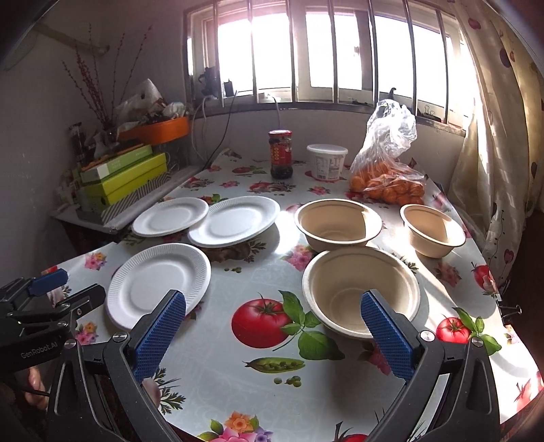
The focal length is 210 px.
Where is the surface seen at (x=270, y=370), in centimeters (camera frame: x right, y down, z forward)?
(-0.2, 13.7, 17.3)

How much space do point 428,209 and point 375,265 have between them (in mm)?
207

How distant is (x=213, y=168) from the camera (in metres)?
0.714

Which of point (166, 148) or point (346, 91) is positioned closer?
point (346, 91)

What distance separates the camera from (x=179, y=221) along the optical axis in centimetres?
41.6

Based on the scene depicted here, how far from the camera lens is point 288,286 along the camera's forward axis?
267mm

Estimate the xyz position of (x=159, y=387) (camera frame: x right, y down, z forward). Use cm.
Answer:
(-11.5, 16.1, 14.7)

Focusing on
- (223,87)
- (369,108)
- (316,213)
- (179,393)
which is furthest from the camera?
(223,87)

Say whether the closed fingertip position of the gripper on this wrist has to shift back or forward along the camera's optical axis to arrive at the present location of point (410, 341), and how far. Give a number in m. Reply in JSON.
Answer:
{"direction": "back", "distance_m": 0.070}

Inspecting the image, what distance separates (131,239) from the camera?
0.375 metres

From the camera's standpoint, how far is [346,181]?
56.6 centimetres

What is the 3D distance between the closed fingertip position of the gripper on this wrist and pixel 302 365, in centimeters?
11.1

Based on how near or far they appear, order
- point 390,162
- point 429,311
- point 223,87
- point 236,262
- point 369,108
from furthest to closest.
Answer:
point 223,87
point 369,108
point 390,162
point 236,262
point 429,311

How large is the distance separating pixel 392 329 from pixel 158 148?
0.806m

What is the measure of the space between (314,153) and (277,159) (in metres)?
0.105

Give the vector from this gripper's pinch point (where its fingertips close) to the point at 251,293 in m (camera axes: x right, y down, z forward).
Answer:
(-0.027, 0.043, 0.130)

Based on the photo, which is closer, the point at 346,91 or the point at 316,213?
the point at 316,213

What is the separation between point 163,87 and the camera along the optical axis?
2.104 feet

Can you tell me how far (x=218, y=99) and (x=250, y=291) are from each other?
2.446 ft

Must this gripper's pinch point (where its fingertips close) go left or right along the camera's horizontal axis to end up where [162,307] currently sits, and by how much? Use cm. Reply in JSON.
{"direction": "left", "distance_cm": 5.4}

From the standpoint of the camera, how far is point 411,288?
0.190 m

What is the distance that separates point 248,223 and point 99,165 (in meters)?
0.515

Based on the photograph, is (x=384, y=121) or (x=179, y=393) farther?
(x=384, y=121)

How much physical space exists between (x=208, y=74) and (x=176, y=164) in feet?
1.322

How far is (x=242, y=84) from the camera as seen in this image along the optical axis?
2.143ft

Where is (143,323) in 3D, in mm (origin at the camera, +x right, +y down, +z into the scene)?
(-56, 41, 73)

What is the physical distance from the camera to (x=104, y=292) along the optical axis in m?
0.135
